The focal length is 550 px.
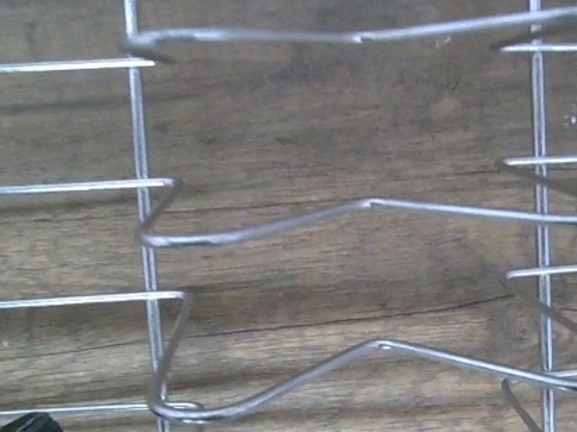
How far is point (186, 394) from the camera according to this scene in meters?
0.173

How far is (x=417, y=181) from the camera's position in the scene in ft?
0.578

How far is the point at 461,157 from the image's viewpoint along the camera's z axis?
6.96 inches

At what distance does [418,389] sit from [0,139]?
0.506 ft

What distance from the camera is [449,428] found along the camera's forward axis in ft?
0.576

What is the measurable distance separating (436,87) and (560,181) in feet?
0.170

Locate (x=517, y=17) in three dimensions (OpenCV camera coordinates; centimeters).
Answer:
(7.5, -6.5, 17.8)

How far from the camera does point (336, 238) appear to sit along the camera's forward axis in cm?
17.5

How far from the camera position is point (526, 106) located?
0.178 metres

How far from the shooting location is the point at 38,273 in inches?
6.79

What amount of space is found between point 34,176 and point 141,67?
0.156 feet

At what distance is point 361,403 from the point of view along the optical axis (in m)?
0.175

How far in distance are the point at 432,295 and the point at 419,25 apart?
87mm

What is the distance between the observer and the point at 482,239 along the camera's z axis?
17.7 cm

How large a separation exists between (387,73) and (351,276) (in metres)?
0.066

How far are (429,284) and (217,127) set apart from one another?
3.34 inches

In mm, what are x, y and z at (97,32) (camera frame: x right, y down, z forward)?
(-59, -56, 174)

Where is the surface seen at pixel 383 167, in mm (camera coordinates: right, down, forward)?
(31, -16, 176)
